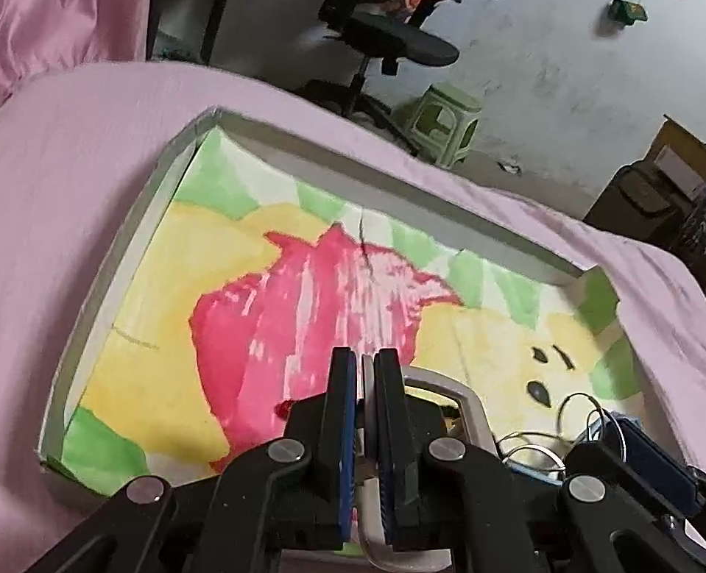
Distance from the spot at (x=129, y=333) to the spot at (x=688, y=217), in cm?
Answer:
157.6 cm.
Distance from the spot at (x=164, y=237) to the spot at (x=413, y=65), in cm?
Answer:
198.8 cm.
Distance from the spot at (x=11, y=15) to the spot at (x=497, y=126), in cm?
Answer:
218.8 cm.
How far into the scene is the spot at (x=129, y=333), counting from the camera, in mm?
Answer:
170 mm.
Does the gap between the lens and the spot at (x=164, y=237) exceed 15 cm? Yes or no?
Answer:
Yes.
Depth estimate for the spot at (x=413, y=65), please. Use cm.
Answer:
189.7 cm.
